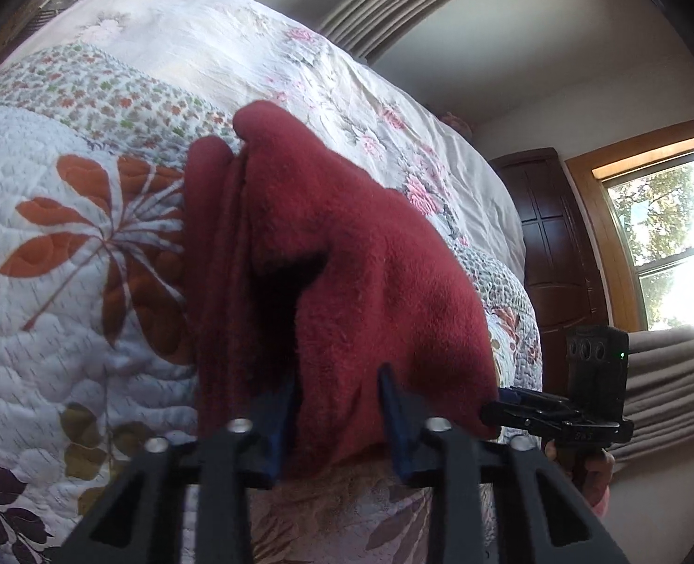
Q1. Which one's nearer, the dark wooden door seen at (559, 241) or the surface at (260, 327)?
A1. surface at (260, 327)

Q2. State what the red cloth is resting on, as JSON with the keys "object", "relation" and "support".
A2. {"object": "red cloth", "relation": "on", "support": "quilt with a leaf pattern"}

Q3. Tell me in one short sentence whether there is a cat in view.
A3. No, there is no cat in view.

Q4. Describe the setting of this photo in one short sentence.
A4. It is a bedroom, seen from just above a bed.

